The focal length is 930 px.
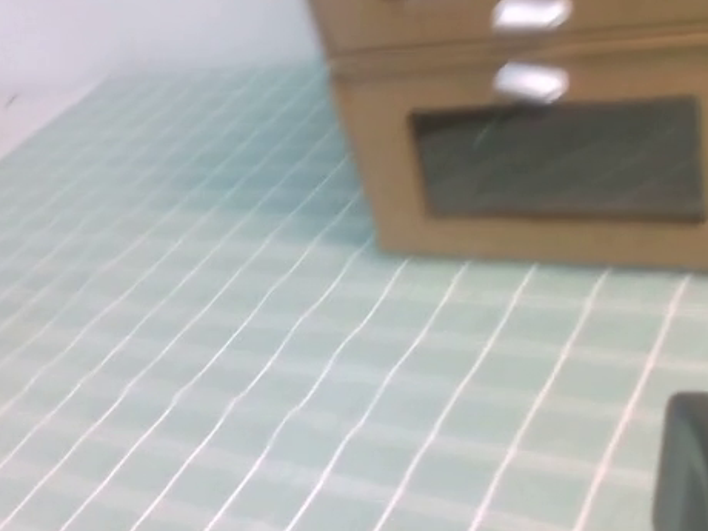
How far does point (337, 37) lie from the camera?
0.58m

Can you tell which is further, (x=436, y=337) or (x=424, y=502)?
(x=436, y=337)

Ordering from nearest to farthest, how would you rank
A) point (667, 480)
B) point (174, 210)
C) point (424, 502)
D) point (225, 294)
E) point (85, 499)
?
1. point (667, 480)
2. point (424, 502)
3. point (85, 499)
4. point (225, 294)
5. point (174, 210)

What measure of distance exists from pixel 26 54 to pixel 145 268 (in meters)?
0.68

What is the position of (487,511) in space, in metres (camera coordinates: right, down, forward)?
(0.065, 0.120, 0.450)

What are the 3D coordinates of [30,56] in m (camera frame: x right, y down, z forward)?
(-0.454, -0.294, 1.330)

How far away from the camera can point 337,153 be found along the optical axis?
2.801ft

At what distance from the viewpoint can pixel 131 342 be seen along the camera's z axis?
2.284 feet

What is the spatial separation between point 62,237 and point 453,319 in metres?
0.47

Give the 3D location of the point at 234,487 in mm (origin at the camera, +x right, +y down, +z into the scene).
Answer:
(-67, 126, 525)

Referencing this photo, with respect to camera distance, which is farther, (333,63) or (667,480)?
(333,63)

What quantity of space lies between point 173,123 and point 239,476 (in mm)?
620

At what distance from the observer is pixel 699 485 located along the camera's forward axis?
0.08 metres

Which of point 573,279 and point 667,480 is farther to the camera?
point 573,279

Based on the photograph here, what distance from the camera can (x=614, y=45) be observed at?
48.4 centimetres

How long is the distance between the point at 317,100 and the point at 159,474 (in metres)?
0.53

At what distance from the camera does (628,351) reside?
0.51 m

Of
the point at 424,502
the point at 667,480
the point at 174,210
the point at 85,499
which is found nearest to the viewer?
the point at 667,480

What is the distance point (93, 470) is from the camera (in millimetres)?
582

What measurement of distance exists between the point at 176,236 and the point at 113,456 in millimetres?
280

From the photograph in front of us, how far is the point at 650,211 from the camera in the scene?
53.3cm

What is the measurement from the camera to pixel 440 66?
0.55 meters

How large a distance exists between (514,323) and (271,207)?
31.0 centimetres
